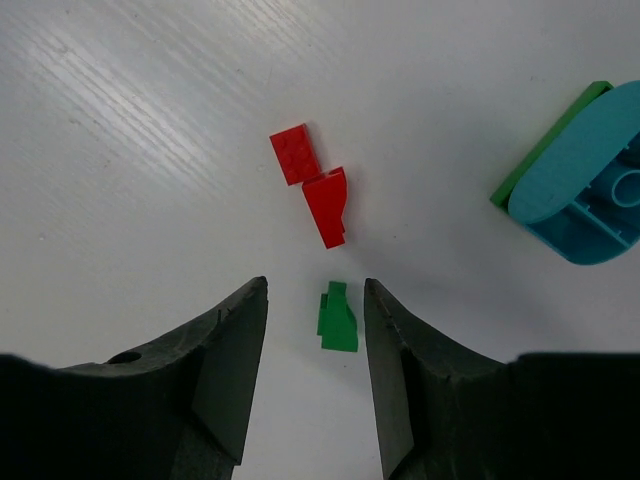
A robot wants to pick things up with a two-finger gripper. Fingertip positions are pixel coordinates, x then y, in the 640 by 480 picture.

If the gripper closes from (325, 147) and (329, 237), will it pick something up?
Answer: No

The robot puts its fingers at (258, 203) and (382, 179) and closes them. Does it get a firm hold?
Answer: Yes

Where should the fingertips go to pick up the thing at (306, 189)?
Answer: [[277, 207], [362, 157]]

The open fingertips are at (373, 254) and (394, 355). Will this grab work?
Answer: No

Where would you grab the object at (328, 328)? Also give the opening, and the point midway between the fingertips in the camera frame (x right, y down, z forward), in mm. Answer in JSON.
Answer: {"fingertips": [[299, 312], [377, 314]], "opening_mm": 42, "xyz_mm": [6, 40, 209]}

